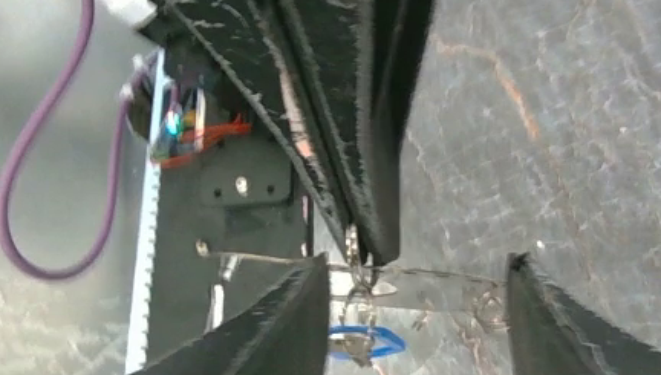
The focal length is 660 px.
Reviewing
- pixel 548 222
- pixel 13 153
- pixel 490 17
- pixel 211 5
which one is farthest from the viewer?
pixel 13 153

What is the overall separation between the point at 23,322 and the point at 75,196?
0.098m

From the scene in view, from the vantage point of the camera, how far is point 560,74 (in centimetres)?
48.3

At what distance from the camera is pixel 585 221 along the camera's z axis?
44.0 centimetres

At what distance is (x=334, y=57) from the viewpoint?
0.139m

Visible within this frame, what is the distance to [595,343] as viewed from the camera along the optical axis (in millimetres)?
88

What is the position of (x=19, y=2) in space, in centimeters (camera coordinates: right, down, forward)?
(-26.7, -16.1, 62.0)

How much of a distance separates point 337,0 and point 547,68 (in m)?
0.397

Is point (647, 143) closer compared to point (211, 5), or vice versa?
point (211, 5)

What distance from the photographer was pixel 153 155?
52.3 cm

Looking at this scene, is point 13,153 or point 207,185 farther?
point 13,153

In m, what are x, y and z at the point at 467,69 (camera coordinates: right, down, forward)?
(0.106, -0.091, 0.502)

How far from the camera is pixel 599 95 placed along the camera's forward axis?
47.0 centimetres

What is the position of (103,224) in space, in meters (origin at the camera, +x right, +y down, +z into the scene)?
(-0.166, 0.027, 0.519)

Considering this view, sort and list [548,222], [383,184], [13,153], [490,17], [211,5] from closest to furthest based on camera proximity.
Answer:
[211,5], [383,184], [548,222], [490,17], [13,153]

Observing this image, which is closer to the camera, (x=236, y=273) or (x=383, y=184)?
(x=383, y=184)

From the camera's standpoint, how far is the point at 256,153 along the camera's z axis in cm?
50.4

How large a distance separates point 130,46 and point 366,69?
47.6cm

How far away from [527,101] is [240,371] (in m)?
0.436

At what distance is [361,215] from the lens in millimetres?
167

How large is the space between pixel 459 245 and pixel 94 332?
0.265m

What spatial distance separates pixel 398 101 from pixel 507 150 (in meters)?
0.310

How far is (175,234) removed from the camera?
50.3cm
